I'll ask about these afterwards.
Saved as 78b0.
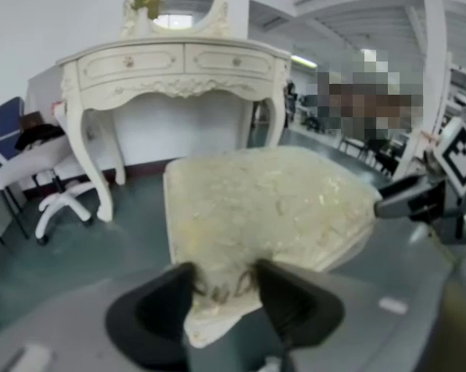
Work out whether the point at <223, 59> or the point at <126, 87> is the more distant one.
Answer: The point at <223, 59>.
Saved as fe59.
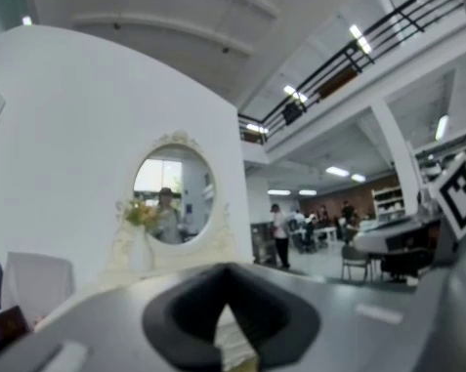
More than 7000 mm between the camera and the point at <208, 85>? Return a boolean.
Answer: False
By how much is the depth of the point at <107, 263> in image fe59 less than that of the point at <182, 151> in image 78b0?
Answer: 530 mm.
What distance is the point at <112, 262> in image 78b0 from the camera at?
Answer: 424 mm.
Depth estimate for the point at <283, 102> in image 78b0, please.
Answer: 656 mm.
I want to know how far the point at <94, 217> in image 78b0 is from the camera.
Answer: 587 mm.
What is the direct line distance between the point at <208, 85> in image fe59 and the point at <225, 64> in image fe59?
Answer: 859 mm.
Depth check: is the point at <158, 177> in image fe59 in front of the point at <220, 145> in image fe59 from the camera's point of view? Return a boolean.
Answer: True
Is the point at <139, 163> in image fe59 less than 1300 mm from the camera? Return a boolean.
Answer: True
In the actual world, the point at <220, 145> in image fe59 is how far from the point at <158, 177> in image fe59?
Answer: 452 mm.
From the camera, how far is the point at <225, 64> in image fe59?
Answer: 3465 mm.
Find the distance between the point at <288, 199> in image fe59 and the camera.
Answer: 4871 mm.
